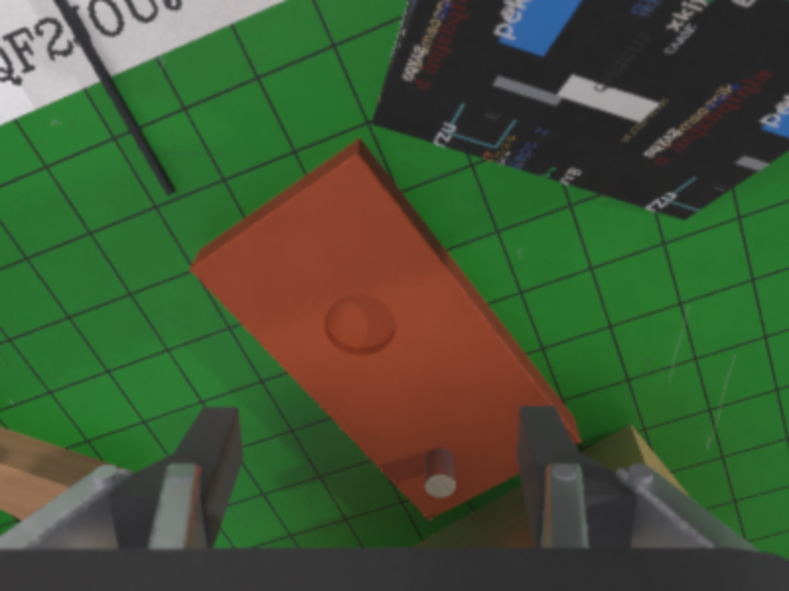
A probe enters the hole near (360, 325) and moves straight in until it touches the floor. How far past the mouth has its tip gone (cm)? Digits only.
0.4

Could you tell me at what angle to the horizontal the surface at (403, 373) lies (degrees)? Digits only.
0

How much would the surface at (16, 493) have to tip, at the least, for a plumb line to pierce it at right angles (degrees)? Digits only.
0

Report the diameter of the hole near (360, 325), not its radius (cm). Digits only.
1.9

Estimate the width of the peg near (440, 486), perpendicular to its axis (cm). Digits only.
0.9

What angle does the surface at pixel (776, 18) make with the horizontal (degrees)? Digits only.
42

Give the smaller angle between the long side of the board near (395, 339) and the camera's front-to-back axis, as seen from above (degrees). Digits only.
37

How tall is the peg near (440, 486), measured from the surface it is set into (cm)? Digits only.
1.2

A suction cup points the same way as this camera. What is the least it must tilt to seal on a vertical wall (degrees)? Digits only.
60

